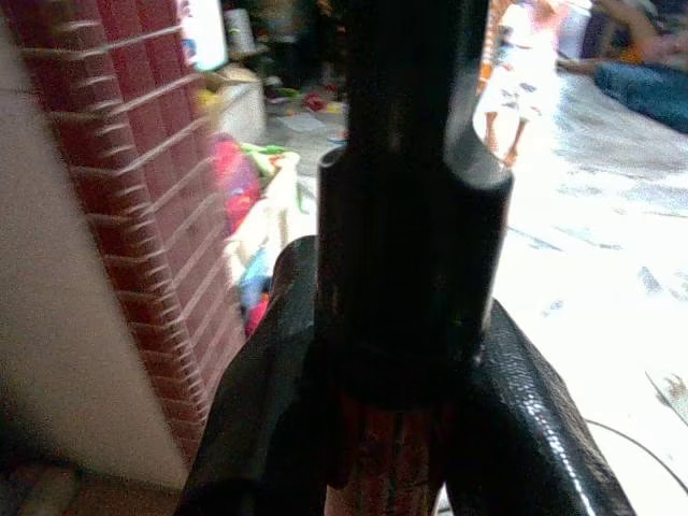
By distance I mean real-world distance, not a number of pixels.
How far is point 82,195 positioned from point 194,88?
0.595 feet

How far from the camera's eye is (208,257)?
23.25 inches

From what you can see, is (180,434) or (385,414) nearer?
(385,414)

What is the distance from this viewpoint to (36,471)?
0.809 meters

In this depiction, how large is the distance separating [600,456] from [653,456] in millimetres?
1057

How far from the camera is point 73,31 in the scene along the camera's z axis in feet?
1.084

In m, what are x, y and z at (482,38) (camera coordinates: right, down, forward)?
(0.017, -0.026, 0.053)

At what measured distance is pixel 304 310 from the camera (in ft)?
0.222

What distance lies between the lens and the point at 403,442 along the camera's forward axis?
0.205 ft

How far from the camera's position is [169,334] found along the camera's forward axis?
52.1cm

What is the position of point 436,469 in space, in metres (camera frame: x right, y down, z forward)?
(0.014, 0.033, 0.067)

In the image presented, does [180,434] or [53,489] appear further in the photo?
[53,489]

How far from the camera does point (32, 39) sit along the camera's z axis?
13.32 inches

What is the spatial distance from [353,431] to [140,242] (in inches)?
17.16

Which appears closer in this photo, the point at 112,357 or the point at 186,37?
the point at 186,37

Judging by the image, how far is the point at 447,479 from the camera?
2.56 inches

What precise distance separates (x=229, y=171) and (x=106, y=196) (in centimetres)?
40.6

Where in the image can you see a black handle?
(414, 215)
